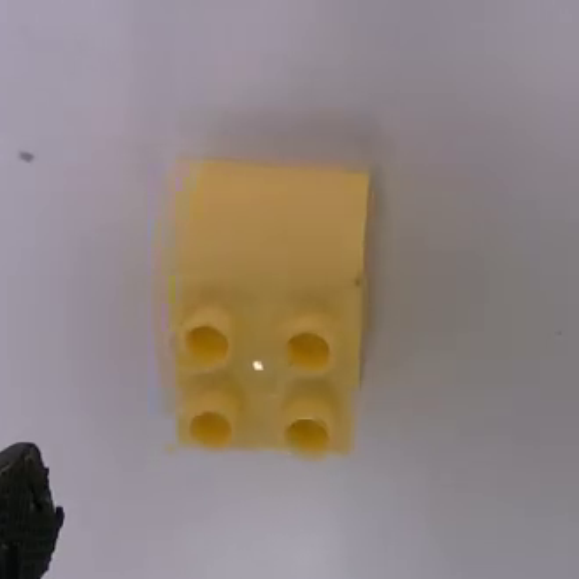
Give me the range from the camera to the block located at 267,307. Approximately 108 millimetres
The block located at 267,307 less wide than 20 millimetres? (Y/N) N
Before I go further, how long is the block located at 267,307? Approximately 48 millimetres
